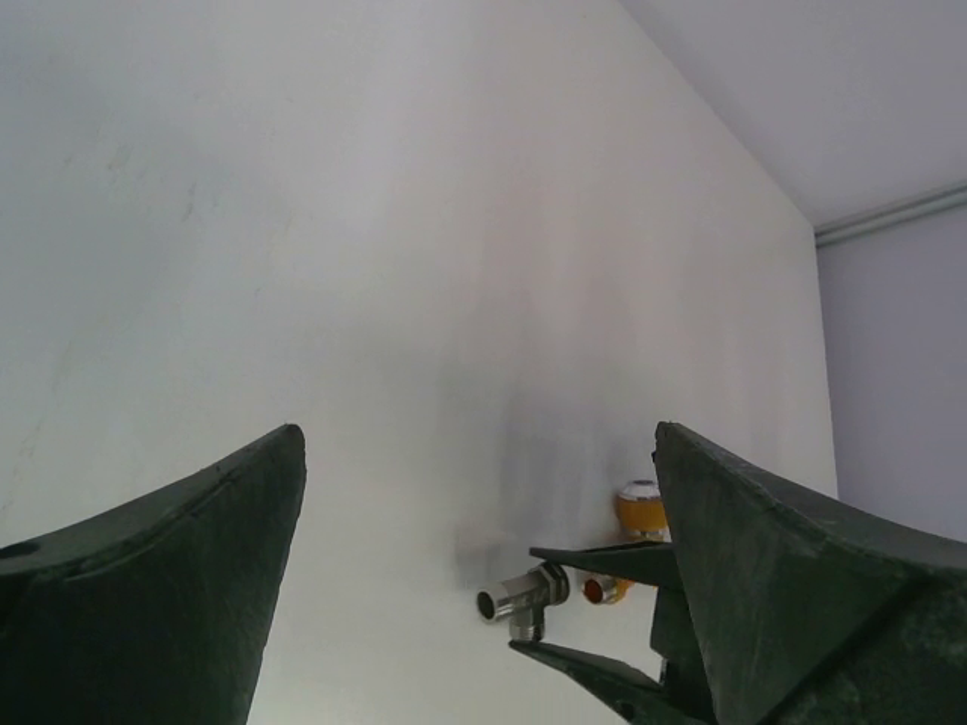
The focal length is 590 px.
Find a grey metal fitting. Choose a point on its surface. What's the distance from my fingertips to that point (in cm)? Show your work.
Where the fingertips would meet: at (479, 437), depth ≈ 14.9 cm
Grey metal fitting: at (519, 600), depth ≈ 32.6 cm
Forward = object depth - fingertip depth = 32.6 - 14.9 = 17.7 cm
Right of the fingertips ≈ 2.0 cm
Down from the fingertips ≈ 11.3 cm
Distance = √(forward² + right² + down²) = √(17.7² + 2.0² + 11.3²) = 21.1 cm
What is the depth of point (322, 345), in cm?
30.8
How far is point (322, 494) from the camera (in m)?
0.294
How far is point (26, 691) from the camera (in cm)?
6.2
